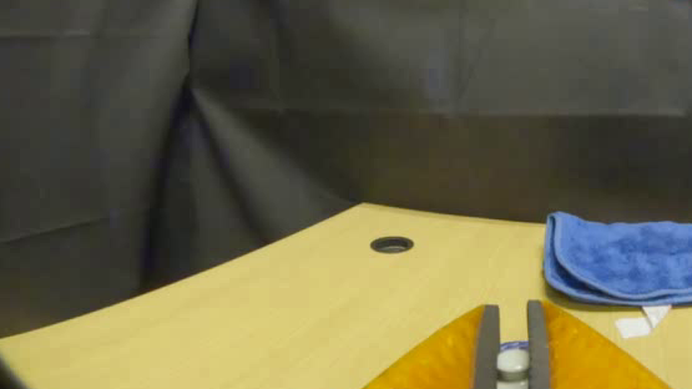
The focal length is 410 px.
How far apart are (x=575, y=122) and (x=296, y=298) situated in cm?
43.7

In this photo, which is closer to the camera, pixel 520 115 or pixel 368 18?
pixel 520 115

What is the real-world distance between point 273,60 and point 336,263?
45.1cm

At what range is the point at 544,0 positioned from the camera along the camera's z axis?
443 millimetres

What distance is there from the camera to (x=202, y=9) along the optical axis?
729mm

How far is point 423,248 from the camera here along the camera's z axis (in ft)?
1.715

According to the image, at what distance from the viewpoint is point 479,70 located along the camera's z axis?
52.5cm

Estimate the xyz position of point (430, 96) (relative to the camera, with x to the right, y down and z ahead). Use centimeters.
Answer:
(12.5, -16.8, 57.8)

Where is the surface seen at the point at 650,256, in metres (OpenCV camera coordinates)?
(0.312, 0.092, 0.334)

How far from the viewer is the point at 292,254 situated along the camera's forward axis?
520 mm

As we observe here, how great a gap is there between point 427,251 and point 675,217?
1.193 feet

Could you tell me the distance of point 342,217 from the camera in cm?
67.2

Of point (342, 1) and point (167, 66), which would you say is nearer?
point (342, 1)

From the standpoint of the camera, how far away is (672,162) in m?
0.404

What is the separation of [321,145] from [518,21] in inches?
16.37

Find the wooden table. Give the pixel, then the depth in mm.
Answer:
[248, 331], 346 mm

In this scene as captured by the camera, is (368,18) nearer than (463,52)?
No

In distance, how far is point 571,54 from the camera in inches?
17.45
